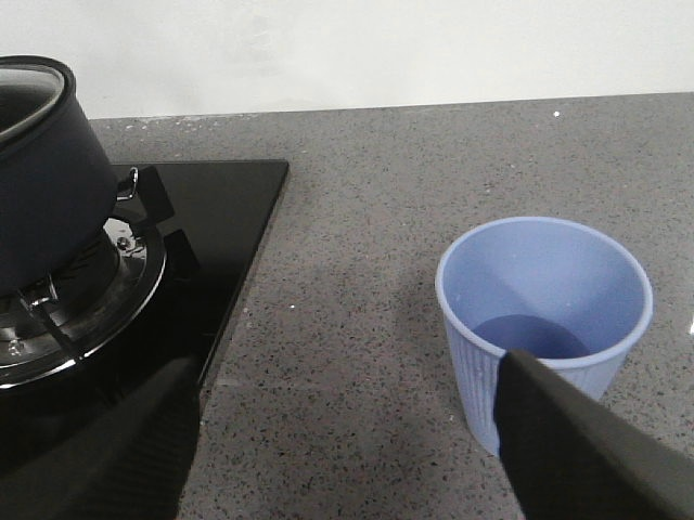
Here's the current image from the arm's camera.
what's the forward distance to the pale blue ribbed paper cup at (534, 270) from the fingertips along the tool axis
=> 0.139 meters
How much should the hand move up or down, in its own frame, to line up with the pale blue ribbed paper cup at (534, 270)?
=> 0.030 meters down
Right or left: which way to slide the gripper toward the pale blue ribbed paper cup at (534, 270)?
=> right
